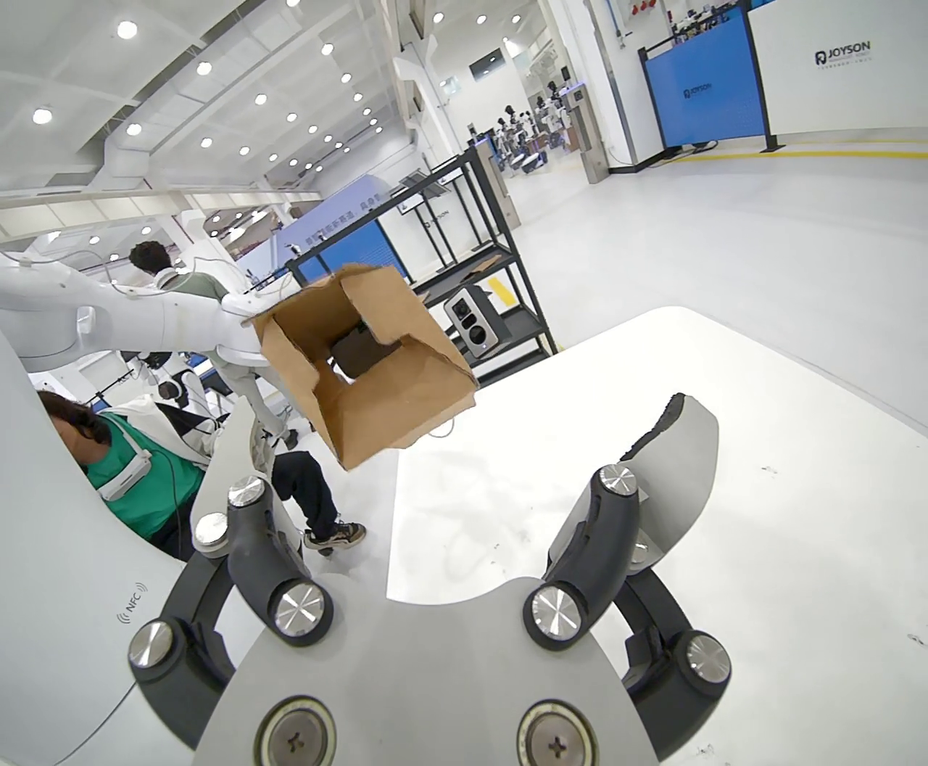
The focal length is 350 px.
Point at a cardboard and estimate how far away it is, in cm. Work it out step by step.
Position in the image: (420, 384)
Endpoints: (314, 283), (419, 437)
Apparent span = sqrt((419 - 314)^2 + (437 - 283)^2) = 186 px
Real span: about 9.0 cm
Distance from the camera = focal length * real span / apparent span = 350 * 9.0 / 186 = 16.9 cm
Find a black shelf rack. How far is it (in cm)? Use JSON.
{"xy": [523, 331], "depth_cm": 147.7}
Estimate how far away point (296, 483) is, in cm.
116.8
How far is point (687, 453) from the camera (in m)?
0.079
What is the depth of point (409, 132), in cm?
515.3
